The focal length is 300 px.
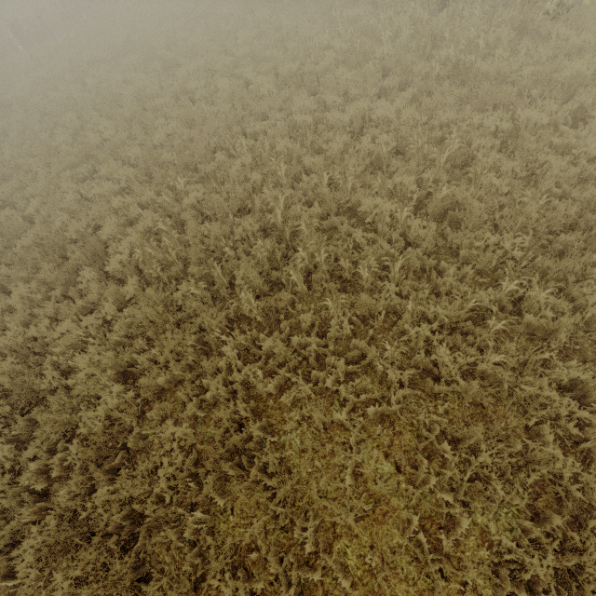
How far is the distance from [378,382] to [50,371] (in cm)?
568

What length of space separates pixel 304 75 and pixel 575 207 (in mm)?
7800

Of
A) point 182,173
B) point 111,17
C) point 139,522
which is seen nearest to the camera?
point 139,522

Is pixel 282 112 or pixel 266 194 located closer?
pixel 266 194

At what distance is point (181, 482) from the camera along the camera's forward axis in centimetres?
409

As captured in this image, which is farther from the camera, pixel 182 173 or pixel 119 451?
pixel 182 173

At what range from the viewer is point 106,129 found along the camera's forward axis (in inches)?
412

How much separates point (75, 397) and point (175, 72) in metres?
13.0

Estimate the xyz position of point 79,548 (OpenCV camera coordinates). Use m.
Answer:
(-2.99, 3.43, 4.09)

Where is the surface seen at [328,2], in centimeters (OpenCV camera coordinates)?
(117, -1144, 1153)

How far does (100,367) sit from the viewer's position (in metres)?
5.23

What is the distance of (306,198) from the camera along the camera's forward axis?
6.45m

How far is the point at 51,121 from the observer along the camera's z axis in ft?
38.0

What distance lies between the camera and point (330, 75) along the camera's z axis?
8.09 m

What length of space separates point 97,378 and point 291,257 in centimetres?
398

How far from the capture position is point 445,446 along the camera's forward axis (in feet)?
11.6

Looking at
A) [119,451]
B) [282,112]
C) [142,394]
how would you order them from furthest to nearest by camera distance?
[282,112] > [142,394] > [119,451]

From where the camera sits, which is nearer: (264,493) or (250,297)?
(264,493)

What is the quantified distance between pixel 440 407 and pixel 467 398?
0.40 meters

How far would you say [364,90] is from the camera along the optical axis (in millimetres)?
7820

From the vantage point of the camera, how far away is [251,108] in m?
8.73

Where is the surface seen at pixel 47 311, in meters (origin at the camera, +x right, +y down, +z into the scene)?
(-5.27, 0.28, 6.28)
